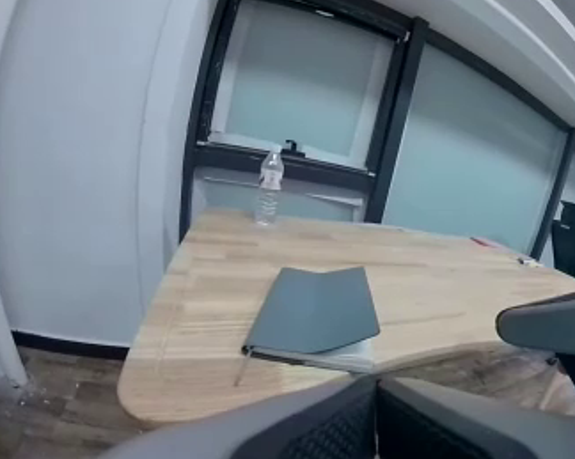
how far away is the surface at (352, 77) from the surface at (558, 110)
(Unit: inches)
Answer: 65.2
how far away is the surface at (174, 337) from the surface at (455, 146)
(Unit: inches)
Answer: 66.0
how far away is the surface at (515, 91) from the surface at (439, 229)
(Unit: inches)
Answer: 44.3
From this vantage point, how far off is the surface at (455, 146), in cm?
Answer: 137.4
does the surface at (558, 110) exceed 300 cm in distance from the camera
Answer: No.
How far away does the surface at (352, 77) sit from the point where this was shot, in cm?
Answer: 123.3
